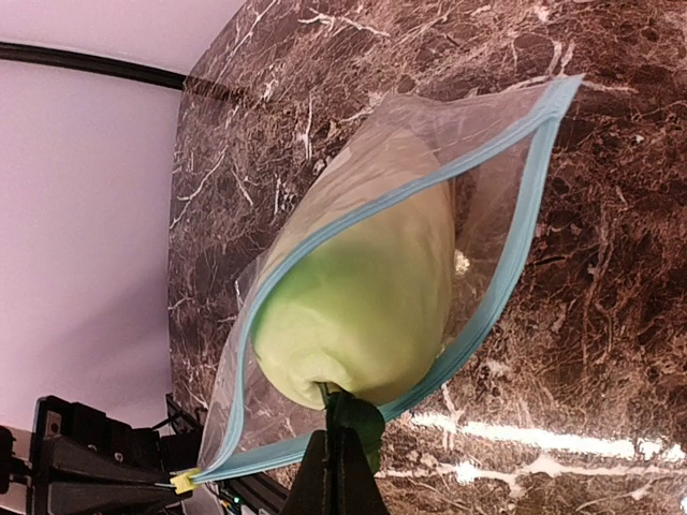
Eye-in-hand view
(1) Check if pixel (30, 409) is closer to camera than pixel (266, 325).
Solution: no
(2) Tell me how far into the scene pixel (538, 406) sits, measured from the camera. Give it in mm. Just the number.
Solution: 169
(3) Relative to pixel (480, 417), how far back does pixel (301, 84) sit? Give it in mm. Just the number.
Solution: 162
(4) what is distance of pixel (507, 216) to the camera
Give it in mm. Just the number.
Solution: 190
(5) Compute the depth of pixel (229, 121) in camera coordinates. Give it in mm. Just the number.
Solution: 495
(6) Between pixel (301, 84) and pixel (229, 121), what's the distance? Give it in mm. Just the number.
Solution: 182
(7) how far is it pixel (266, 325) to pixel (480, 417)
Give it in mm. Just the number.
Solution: 161
